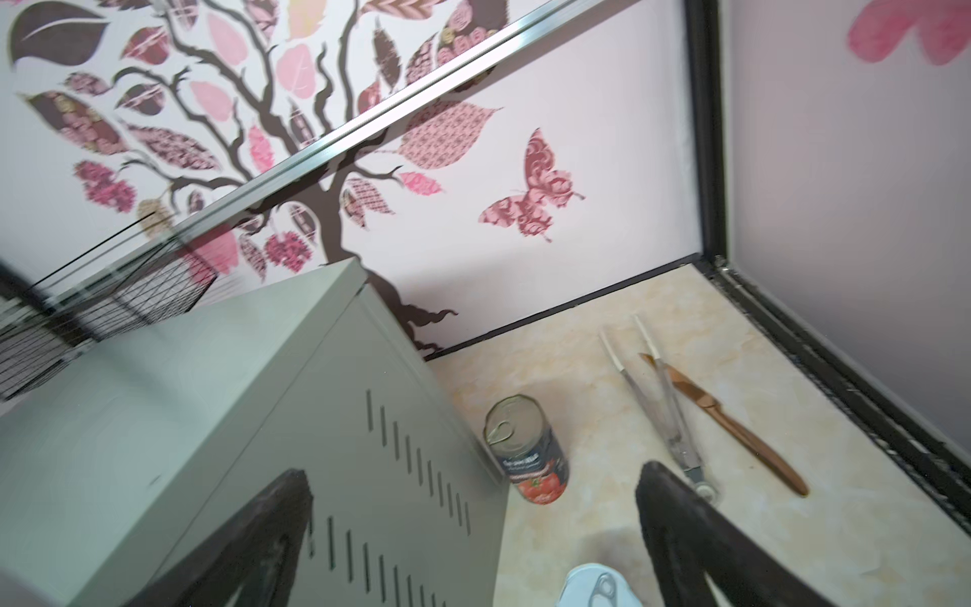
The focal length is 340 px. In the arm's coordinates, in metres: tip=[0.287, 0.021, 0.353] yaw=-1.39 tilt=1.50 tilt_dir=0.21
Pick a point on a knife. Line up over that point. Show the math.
Knife: at (735, 428)
Spot straight below the gripper: below the picture
Offset right in the picture ≈ 0.176 m
Offset up in the picture ≈ 0.188 m
Picture right, in the arm's axes = (cos(yaw), sin(yaw)) = (cos(-1.39), sin(-1.39)) = (0.180, -0.984)
Picture up, in the arm's axes = (-sin(yaw), cos(yaw)) = (0.984, 0.180)
Move = offset right * picture right + offset up * picture up = 0.176 * (0.180, -0.984) + 0.188 * (0.984, 0.180) = (0.217, -0.139) m
Goal = tip + move = (0.287, 0.021) + (0.217, -0.139) = (0.504, -0.118) m
Length of the move = sqrt(0.217^2 + (-0.139)^2) = 0.258 m
Lined up to begin with (within 0.02 m)? 0.258 >= 0.02, so no
